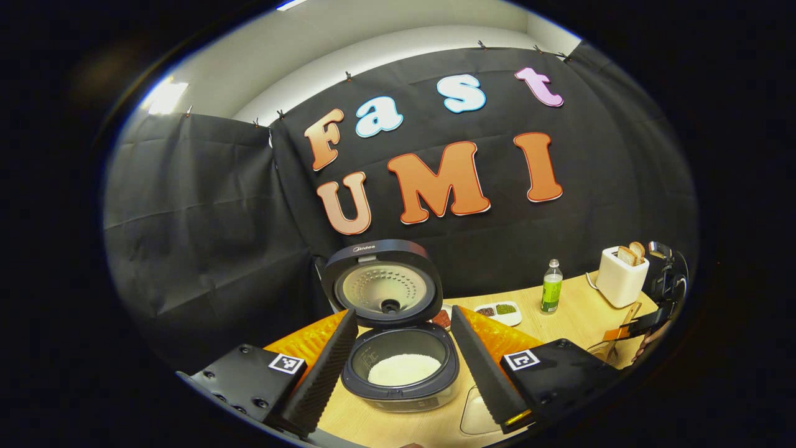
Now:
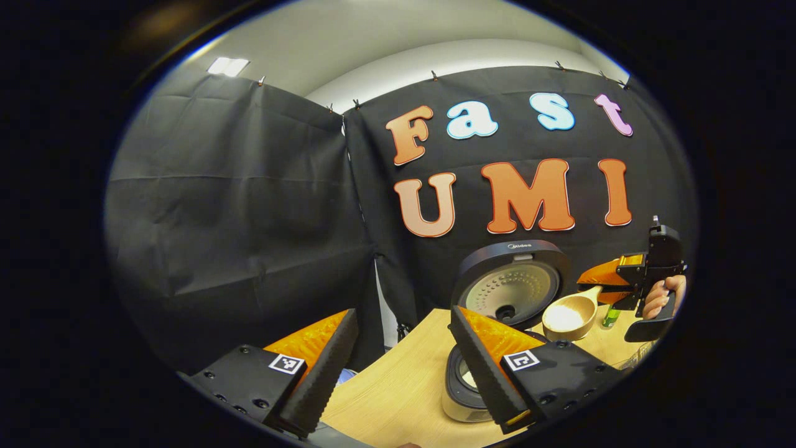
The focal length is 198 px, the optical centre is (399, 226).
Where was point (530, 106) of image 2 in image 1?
[437, 91]
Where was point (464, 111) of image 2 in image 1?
[371, 108]
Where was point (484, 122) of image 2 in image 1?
[389, 116]
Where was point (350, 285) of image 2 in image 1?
[296, 288]
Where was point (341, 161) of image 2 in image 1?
[269, 174]
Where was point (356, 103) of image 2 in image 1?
[280, 114]
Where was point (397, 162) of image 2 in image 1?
[315, 167]
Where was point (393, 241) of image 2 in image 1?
[328, 241]
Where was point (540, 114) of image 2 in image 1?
[446, 99]
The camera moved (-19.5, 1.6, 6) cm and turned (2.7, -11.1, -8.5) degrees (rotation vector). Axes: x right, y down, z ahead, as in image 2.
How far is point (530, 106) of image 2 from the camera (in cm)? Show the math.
Match in image 1: (437, 91)
Lens distortion: too large to triangulate
Estimated depth ≈ 56.6 cm
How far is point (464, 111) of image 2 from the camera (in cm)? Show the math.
Match in image 1: (371, 108)
Lens distortion: too large to triangulate
Estimated depth ≈ 75.8 cm
